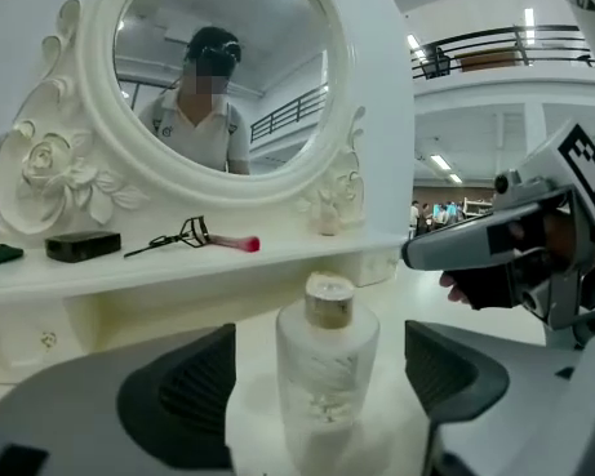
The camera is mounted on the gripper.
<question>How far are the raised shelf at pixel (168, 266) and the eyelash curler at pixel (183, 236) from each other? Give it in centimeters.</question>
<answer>Approx. 5.8 centimeters.</answer>
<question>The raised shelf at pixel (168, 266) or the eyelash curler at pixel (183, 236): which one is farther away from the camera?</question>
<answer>The eyelash curler.</answer>
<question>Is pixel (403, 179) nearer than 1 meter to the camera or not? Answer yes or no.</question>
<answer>Yes.</answer>
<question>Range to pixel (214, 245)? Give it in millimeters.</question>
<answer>Approx. 235 millimeters.</answer>
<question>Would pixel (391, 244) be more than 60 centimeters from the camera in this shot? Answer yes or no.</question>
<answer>No.</answer>
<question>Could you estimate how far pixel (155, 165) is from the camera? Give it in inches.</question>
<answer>Approx. 8.3 inches.</answer>
